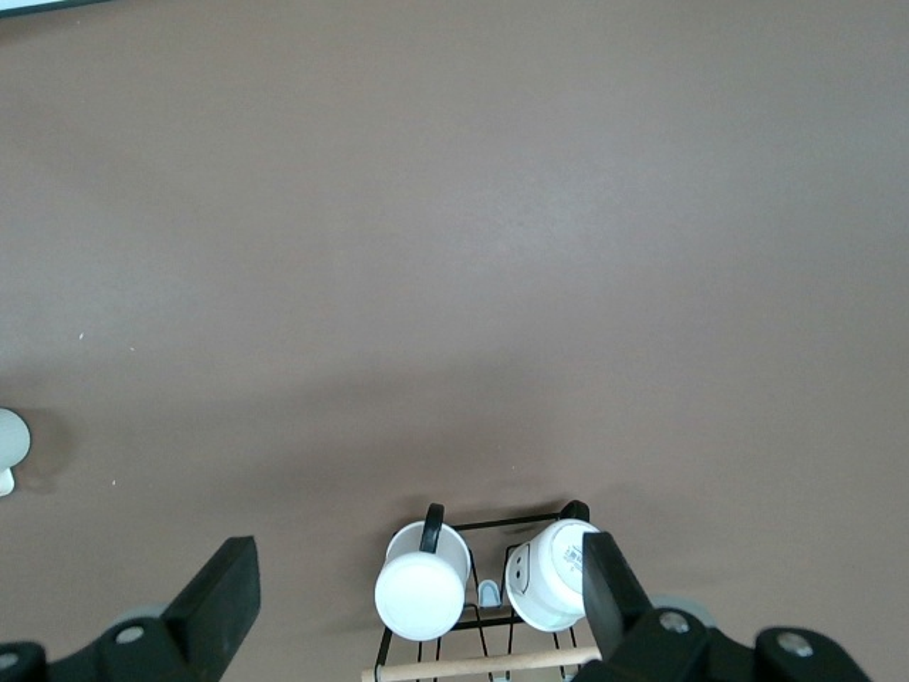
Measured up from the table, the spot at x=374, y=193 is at 0.000 m.
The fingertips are 0.482 m off the table.
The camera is 0.637 m above the table.
